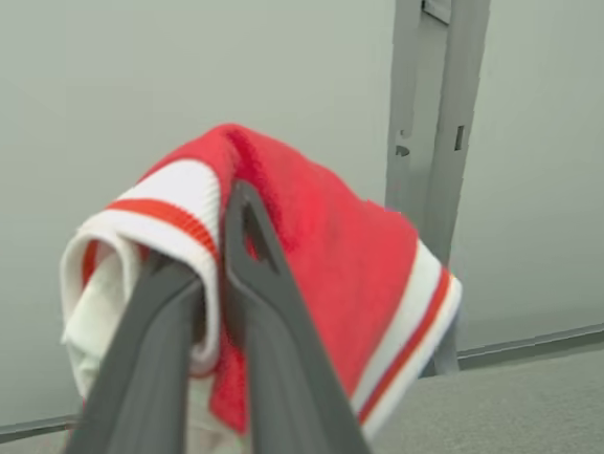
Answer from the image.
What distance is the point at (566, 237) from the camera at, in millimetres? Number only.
800
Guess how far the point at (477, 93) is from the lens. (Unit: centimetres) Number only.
62.9
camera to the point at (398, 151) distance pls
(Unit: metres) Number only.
0.659
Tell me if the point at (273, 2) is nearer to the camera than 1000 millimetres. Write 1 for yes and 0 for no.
1
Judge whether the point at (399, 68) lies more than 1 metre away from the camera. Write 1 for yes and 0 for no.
0
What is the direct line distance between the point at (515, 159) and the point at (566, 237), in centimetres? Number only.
17.4
